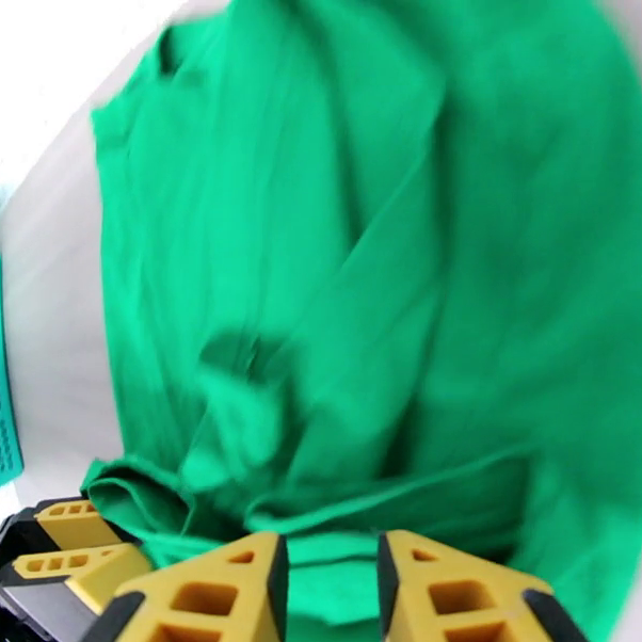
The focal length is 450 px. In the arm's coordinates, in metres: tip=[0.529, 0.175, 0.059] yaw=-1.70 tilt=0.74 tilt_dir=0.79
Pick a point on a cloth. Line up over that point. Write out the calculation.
Cloth: pixel (390, 282)
Spot straight below the gripper: (422, 498)
Error right in the image ≈ -0.011 m
Error up in the image ≈ 0.059 m
Image right, in the arm's axes = (cos(yaw), sin(yaw)) = (cos(-1.70), sin(-1.70)) = (-0.129, -0.992)
Image up, in the arm's axes = (-sin(yaw), cos(yaw)) = (0.992, -0.129)
Move = error right × image right + error up × image up = -0.011 × (-0.129, -0.992) + 0.059 × (0.992, -0.129) = (0.060, 0.003) m
New position = tip + move = (0.529, 0.175) + (0.060, 0.003) = (0.589, 0.178) m
Distance to move = √(0.060² + 0.003²) = 0.060 m
Lined up to begin with (within 0.02 m)? 0.060 ≥ 0.02, so no
